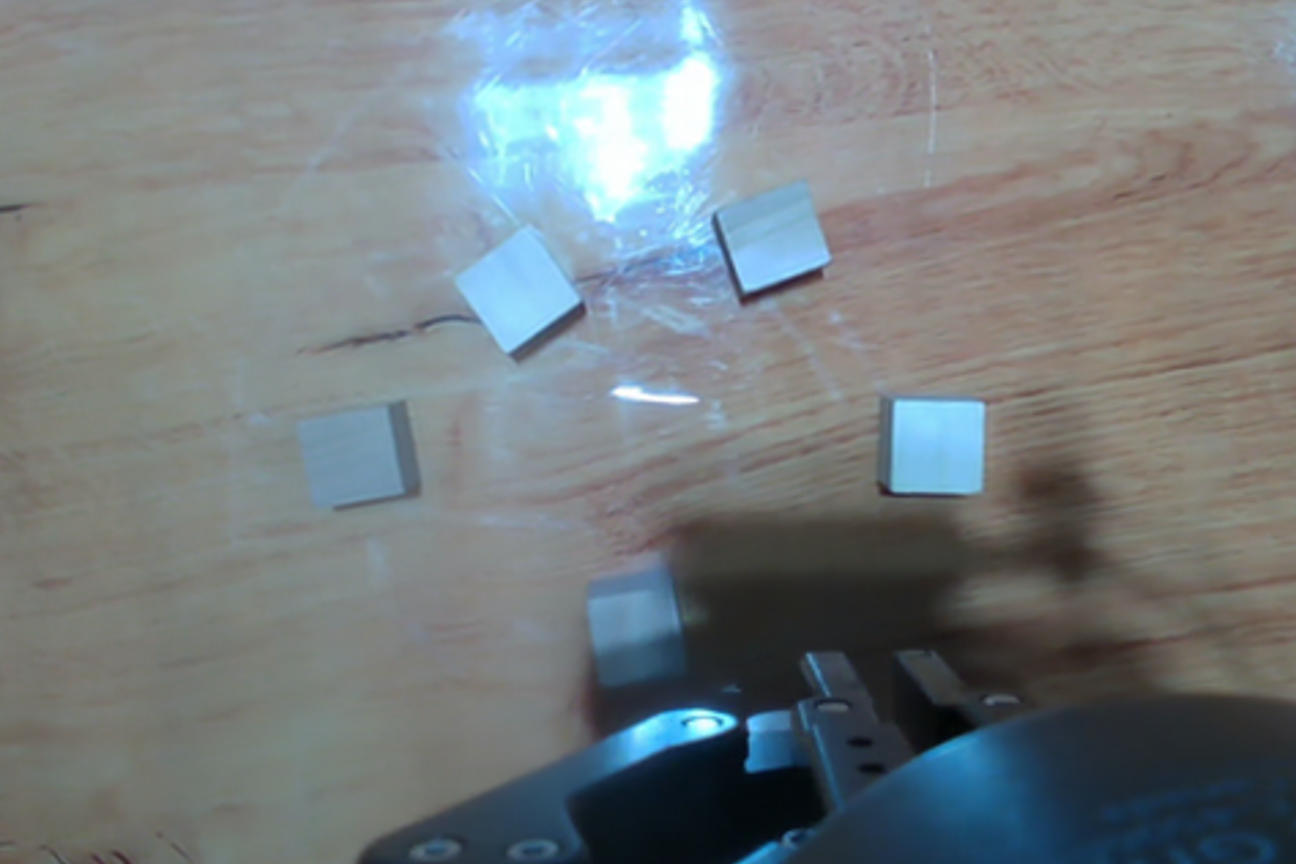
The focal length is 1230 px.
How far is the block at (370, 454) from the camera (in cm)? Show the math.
Real size ≈ 3.5 cm
Edge pixels: (304, 467), (414, 447)
Size in the image = sqrt((414 - 304)^2 + (467 - 447)^2) = 112 px
Distance from the camera = focal length * real size / size in the image = 1230 * 3.5 / 112 = 38.4 cm
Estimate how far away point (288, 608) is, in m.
0.428
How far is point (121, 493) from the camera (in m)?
0.424
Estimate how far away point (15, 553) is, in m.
0.424
